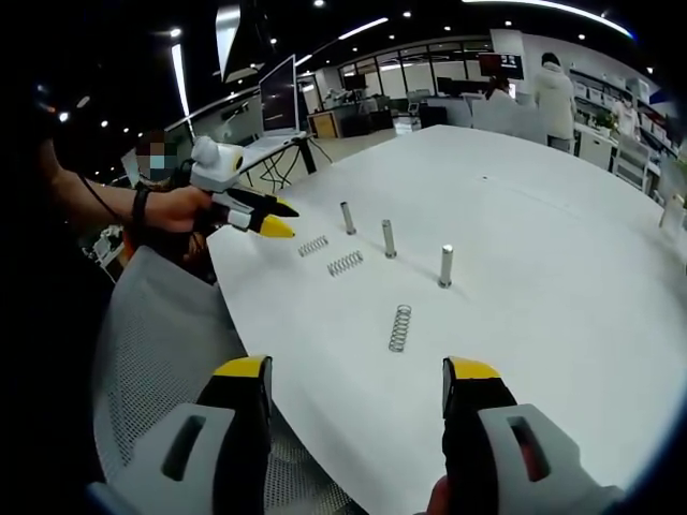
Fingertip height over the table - 0.092 m
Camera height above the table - 0.219 m
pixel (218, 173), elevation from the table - 0.182 m
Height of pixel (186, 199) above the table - 0.171 m
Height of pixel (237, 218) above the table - 0.113 m
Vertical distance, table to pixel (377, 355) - 0.000 m
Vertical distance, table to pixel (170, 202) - 0.182 m
